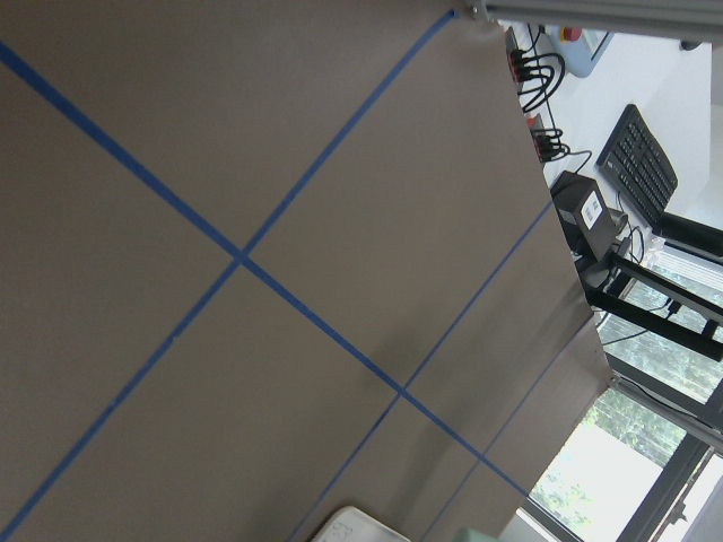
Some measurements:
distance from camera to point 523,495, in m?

I'd estimate 1.370 meters.

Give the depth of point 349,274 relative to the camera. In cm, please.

Roughly 64.2 centimeters from the viewpoint.

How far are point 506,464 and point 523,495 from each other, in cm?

The distance is about 22.9 centimeters.

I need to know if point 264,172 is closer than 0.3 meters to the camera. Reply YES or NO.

NO

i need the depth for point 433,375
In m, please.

I'd say 0.857 meters.

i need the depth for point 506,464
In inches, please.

About 47.6 inches.

